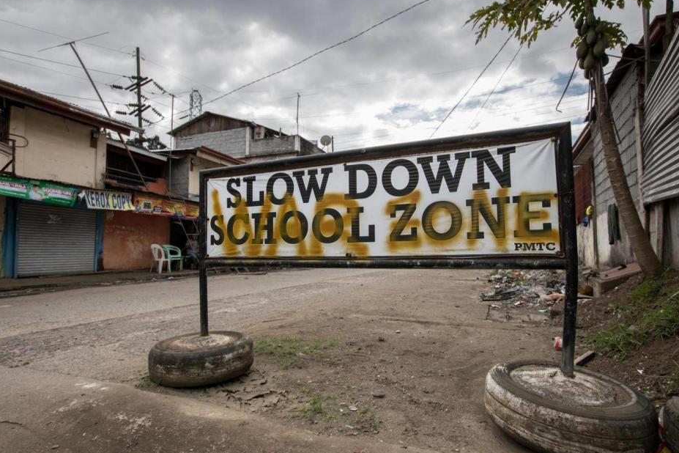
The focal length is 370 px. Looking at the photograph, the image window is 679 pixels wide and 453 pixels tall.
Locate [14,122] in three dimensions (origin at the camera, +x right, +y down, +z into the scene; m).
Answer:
(-10.42, -3.35, 11.78)

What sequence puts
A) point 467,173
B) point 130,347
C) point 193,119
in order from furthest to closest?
1. point 193,119
2. point 130,347
3. point 467,173

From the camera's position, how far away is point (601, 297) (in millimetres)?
5337

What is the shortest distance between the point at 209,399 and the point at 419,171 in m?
2.31

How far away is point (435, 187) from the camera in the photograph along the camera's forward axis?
2793 mm

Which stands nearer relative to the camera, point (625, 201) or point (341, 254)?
point (341, 254)

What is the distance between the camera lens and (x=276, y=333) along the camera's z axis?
459 centimetres

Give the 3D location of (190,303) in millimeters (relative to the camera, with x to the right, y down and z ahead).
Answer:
(-3128, 1608, 7781)

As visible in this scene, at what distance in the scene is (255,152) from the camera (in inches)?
1268

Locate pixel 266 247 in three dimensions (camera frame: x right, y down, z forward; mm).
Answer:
(-661, 189, 3369)

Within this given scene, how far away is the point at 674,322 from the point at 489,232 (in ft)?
6.75

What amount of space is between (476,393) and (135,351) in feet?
11.6

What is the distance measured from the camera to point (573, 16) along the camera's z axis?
452cm

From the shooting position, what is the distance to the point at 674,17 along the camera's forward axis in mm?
5050

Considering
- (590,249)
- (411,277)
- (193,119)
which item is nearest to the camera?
(590,249)

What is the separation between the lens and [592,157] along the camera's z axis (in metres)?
9.92

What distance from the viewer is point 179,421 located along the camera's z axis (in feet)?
7.66

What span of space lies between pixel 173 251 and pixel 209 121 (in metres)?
19.4

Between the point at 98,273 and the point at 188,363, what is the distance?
13849 mm

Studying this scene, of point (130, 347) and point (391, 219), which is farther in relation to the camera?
point (130, 347)

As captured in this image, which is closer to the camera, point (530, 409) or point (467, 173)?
point (530, 409)

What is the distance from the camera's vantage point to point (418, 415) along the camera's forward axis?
97.3 inches

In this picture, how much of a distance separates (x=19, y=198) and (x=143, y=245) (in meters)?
5.83
